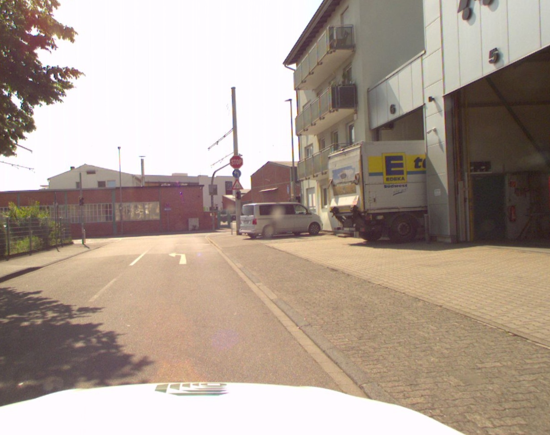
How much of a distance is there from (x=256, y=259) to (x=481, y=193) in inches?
318

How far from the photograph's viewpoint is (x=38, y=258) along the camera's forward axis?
16.5m

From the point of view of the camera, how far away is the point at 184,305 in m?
7.37

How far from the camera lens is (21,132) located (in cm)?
1080

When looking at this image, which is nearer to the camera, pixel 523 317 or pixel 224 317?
pixel 523 317

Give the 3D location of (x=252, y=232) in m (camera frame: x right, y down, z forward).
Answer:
(-1.43, 0.77, 24.14)

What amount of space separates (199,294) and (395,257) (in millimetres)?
6102

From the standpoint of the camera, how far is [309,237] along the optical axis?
77.1 feet

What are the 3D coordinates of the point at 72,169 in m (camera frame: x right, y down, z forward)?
(-31.15, -7.31, 62.74)

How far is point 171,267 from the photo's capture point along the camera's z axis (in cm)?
1275

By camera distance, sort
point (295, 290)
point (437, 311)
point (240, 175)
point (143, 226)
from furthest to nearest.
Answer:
point (143, 226)
point (240, 175)
point (295, 290)
point (437, 311)

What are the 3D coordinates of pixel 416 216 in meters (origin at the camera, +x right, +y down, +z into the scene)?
(5.57, -0.04, 19.88)

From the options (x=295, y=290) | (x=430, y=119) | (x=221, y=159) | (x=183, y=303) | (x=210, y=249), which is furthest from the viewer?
(x=221, y=159)

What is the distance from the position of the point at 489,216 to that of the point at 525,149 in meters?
2.60

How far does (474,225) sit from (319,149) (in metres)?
12.6

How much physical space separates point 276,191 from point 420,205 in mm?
49599

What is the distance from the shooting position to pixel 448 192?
15514 millimetres

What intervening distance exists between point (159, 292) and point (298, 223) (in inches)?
682

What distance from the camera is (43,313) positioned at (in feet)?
21.4

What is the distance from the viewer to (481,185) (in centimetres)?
1670

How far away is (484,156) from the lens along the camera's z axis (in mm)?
16882

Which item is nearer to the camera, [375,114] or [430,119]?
[430,119]

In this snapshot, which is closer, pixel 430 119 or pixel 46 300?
pixel 46 300
